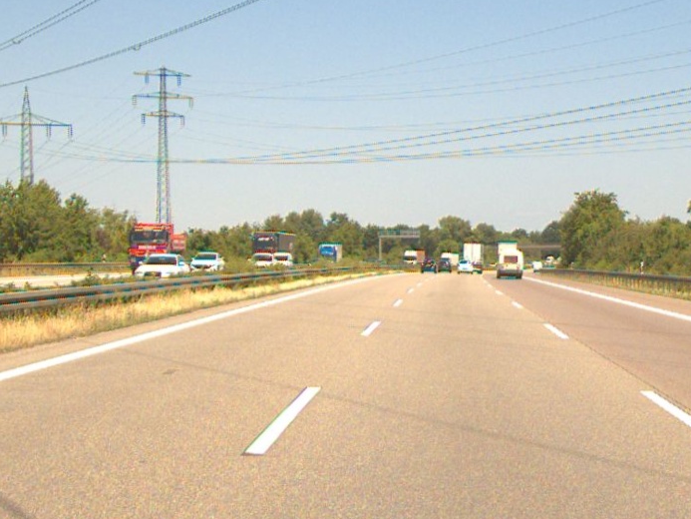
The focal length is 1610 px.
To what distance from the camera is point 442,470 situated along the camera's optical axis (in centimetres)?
1155

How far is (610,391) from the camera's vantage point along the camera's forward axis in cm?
1828

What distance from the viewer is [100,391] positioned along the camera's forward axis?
18.3 metres

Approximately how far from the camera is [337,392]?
18.0 metres

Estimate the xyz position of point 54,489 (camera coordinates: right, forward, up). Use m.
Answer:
(-1.90, 10.80, -1.44)

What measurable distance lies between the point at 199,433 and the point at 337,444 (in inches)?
56.9

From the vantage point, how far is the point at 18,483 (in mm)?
10952

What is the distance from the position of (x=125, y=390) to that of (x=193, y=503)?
849 cm

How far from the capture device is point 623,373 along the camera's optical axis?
830 inches

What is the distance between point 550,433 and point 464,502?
3902mm

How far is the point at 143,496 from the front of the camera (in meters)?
10.3

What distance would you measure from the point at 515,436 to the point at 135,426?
340 centimetres

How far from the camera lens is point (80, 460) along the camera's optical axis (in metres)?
12.2

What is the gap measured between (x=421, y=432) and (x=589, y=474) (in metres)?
3.03

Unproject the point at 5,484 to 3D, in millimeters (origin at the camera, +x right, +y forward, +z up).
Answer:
(-2250, 10937, -1422)

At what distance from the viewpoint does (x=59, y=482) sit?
1106 cm

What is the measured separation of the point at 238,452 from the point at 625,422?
13.7 feet

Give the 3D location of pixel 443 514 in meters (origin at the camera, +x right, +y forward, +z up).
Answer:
(0.59, 9.65, -1.45)
